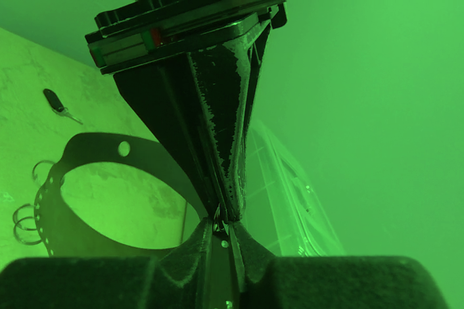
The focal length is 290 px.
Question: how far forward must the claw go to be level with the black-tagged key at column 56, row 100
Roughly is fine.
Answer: 0.34 meters.

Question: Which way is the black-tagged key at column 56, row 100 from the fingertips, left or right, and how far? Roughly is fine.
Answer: Left: 0.27 meters.

